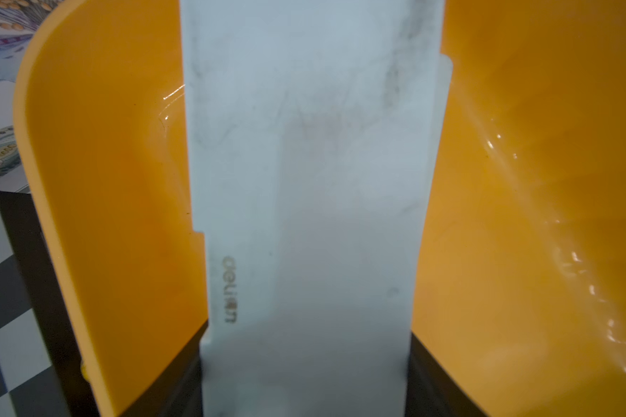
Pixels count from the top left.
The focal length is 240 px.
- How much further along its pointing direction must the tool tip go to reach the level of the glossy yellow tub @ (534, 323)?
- Approx. 3 centimeters
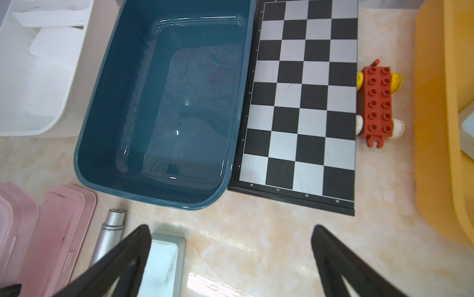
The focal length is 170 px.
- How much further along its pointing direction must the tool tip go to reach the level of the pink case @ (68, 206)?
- Approx. 14 centimeters
